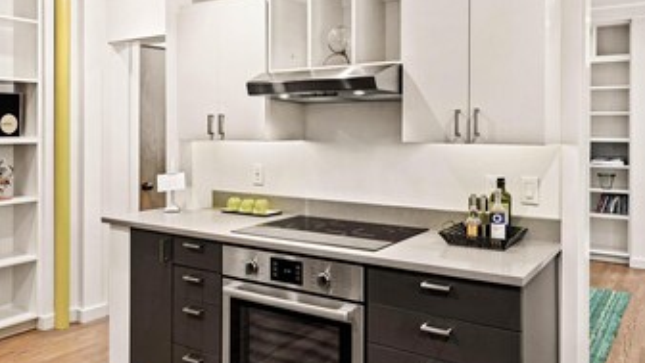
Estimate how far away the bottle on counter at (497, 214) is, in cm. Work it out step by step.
Endpoints: (498, 187), (499, 242)
Physical size ≈ 23.2 cm
Size in pixels = √((499 − 498)² + (242 − 187)²) = 55 px
Focal length ≈ 570 px
Distance from the camera = focal length × physical size / size in pixels = 570 × 23.2 / 55 = 240.4 cm
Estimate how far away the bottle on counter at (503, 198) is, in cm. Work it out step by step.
Endpoints: (499, 176), (511, 223)
Physical size ≈ 21.6 cm
Size in pixels = √((511 − 499)² + (223 − 176)²) = 49 px
Distance from the camera = focal length × physical size / size in pixels = 570 × 21.6 / 49 = 251.3 cm
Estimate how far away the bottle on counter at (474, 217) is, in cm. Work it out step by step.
Endpoints: (474, 193), (472, 240)
Physical size ≈ 20.6 cm
Size in pixels = √((474 − 472)² + (240 − 193)²) = 47 px
Distance from the camera = focal length × physical size / size in pixels = 570 × 20.6 / 47 = 249.8 cm
